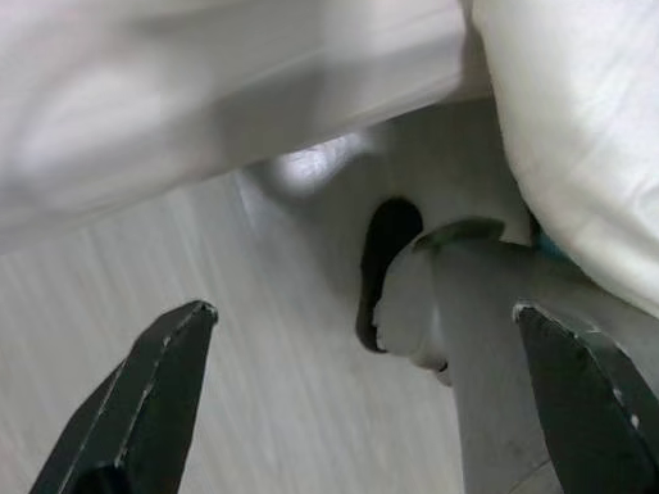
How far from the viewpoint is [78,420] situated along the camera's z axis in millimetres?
73

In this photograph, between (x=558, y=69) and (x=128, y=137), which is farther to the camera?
(x=128, y=137)

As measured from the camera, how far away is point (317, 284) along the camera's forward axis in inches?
25.45

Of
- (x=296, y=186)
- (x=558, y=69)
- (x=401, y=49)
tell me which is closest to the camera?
(x=558, y=69)

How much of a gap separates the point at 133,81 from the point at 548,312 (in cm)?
14.4

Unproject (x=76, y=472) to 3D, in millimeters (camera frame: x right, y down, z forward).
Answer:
(-32, 28, 66)

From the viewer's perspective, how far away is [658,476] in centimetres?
6.7

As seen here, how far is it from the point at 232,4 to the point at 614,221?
0.460ft

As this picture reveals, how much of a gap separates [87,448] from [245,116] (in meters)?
0.138

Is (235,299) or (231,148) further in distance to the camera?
(235,299)

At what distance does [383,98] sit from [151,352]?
139mm

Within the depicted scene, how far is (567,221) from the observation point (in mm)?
172

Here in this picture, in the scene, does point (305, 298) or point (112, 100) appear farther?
point (305, 298)

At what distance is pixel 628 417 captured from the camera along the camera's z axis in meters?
0.074

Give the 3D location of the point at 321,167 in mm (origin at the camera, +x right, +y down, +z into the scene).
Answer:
(-10, -94, 612)

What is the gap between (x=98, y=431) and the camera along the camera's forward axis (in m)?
0.071

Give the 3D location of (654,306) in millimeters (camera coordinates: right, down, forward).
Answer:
(111, 20, 178)

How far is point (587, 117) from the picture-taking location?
14.7 centimetres

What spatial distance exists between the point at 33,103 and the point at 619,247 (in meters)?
0.197

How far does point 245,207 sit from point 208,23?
45.1 centimetres

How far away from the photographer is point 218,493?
697 millimetres

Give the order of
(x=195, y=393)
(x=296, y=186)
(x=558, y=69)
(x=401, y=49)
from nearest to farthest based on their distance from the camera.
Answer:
(x=195, y=393) < (x=558, y=69) < (x=401, y=49) < (x=296, y=186)

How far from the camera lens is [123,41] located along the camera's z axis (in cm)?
16.6
